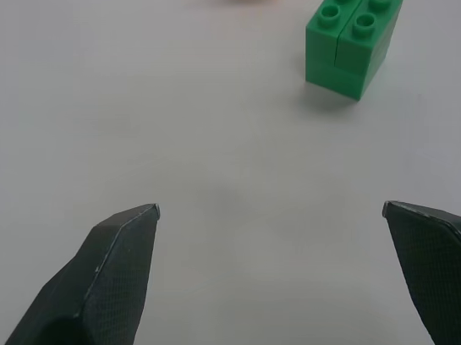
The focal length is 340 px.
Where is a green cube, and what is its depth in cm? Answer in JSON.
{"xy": [353, 37], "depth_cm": 14.0}
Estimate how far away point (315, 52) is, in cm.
15.5
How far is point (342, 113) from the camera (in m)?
0.159
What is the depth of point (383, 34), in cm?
14.1
